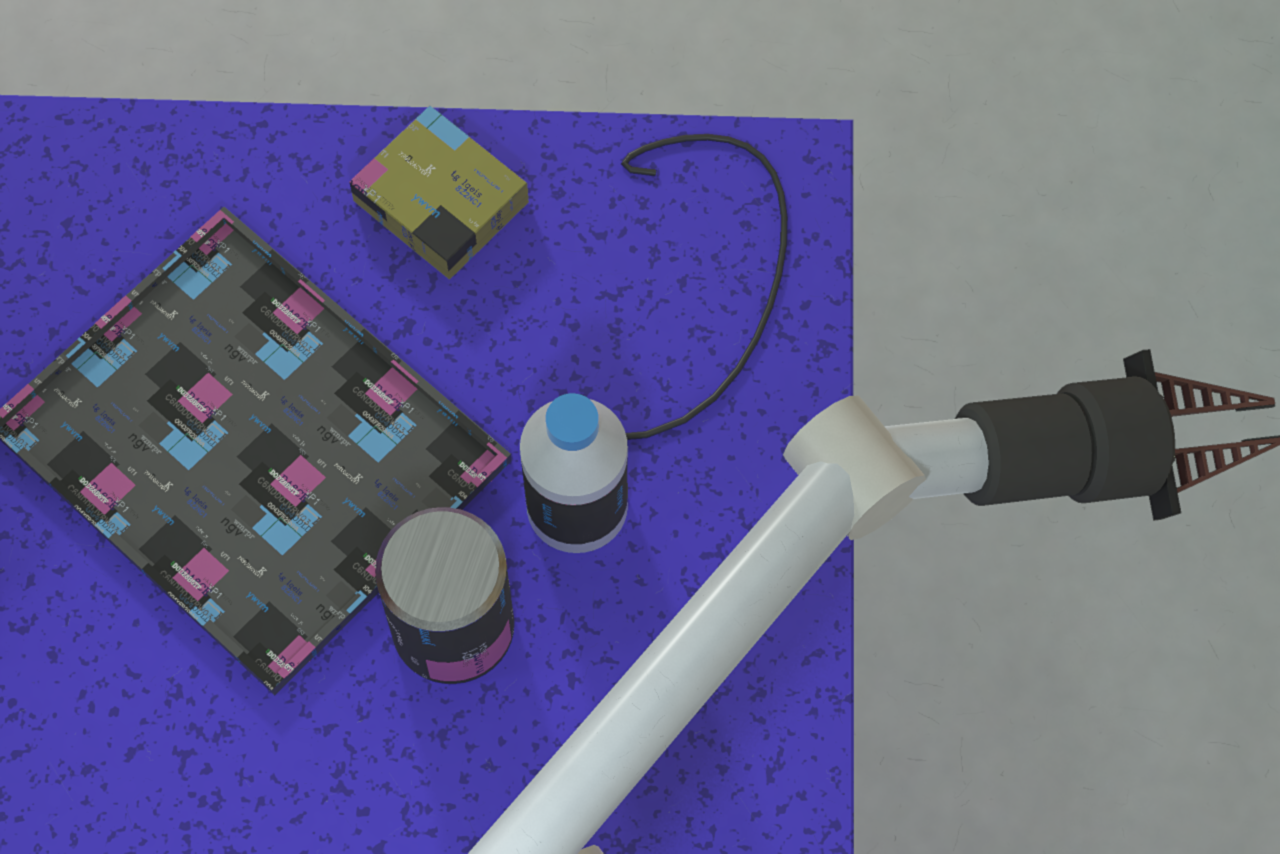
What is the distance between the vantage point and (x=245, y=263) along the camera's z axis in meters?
1.586

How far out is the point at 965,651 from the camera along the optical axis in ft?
7.875

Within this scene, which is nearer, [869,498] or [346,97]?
[869,498]

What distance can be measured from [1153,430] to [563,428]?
0.327m

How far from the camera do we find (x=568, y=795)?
1.196 meters

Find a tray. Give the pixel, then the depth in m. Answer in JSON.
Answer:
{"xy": [246, 445], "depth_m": 1.538}

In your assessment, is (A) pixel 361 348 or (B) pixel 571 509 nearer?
(B) pixel 571 509

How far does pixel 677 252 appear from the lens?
5.228 ft

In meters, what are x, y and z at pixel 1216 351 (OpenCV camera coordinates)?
(0.587, -0.077, 2.525)

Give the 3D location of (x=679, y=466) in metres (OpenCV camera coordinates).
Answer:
(0.024, 0.024, 1.536)

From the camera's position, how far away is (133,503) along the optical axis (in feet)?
4.995

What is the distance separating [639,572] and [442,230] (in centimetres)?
25.4

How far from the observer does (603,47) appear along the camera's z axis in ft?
8.734

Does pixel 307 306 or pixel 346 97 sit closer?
pixel 307 306

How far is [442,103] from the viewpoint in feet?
8.645

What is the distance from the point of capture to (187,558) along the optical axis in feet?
4.950

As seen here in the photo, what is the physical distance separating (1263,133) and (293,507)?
145.0cm

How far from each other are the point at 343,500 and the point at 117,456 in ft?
0.473
